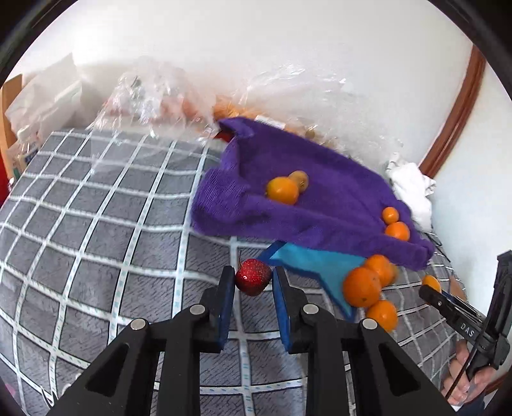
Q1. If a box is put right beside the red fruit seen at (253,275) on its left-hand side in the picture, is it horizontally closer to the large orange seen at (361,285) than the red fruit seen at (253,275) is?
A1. No

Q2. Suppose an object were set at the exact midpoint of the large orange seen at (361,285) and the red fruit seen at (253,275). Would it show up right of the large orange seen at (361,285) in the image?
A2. No

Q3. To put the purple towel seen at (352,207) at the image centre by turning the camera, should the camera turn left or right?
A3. Right

